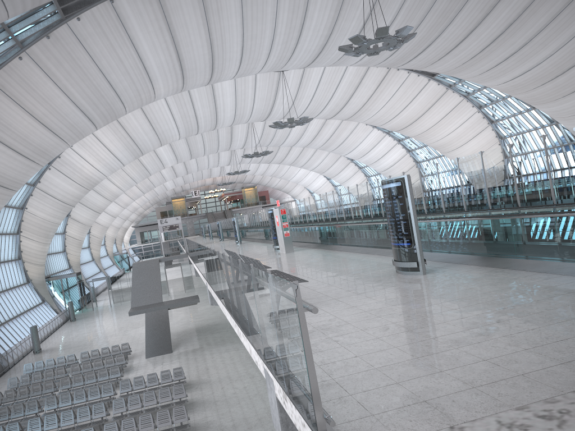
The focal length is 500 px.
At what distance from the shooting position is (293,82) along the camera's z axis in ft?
153

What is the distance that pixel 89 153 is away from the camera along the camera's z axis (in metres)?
43.6

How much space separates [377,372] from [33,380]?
80.4ft

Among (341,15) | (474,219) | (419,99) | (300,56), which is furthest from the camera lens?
(419,99)

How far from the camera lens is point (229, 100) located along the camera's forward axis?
4635cm

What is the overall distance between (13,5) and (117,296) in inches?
1581

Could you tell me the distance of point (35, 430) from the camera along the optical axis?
58.3 feet

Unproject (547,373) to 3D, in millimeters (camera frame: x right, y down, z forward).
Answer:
(1980, 1205, 3797)

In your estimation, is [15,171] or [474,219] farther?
[15,171]

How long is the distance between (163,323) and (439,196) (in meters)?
22.0

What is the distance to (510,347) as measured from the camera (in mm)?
4524

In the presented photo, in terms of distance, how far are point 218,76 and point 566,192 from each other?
27.8 metres

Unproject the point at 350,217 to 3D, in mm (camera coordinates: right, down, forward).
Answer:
(2518, 79, 20030)

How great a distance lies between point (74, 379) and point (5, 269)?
21.7m

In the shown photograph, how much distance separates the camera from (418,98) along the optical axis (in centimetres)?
5052

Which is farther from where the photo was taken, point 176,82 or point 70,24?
point 176,82

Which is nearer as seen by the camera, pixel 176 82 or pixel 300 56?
pixel 176 82

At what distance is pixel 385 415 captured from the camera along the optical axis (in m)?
3.53

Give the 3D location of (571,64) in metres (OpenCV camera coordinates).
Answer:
(19.99, -10.66, 35.07)

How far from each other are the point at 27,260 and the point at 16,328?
9976 millimetres

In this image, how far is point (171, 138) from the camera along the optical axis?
4969cm

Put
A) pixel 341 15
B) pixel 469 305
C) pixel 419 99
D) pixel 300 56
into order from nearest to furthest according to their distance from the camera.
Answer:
pixel 469 305 < pixel 341 15 < pixel 300 56 < pixel 419 99

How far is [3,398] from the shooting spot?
2204 centimetres
